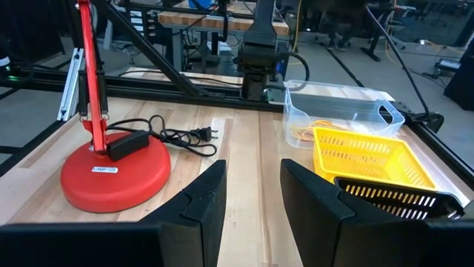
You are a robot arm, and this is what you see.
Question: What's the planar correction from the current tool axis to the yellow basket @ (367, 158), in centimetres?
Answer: 21.6 to the right; 13.2 down

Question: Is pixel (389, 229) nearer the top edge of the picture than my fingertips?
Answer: no

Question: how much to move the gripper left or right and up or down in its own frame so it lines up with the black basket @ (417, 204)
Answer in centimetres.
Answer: 23.2 to the right; 14.7 down

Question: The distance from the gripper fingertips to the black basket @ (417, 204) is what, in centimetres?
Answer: 32.2

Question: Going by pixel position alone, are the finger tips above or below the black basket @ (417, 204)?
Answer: above

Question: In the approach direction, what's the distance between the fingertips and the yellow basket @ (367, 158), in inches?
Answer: 10.8

